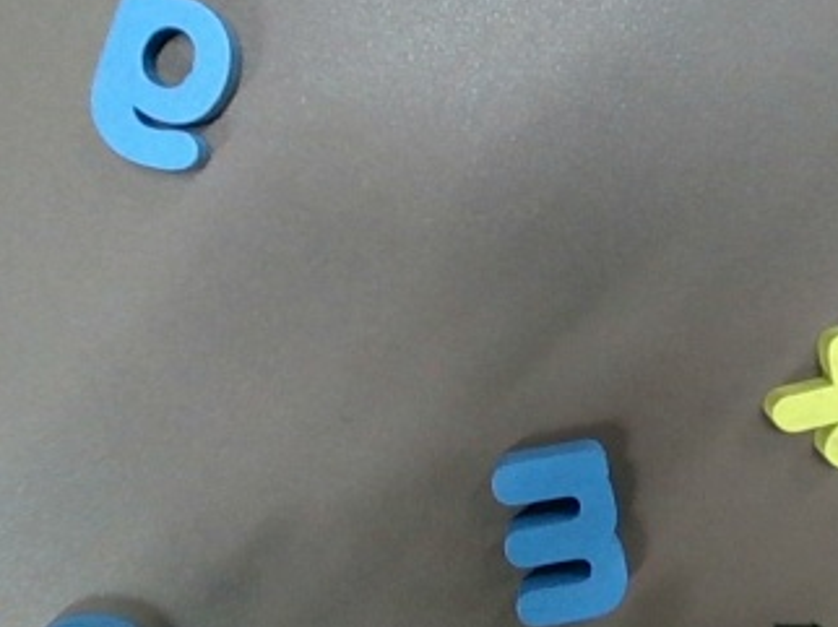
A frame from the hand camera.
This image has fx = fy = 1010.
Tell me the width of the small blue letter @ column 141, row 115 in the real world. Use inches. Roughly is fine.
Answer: 1in
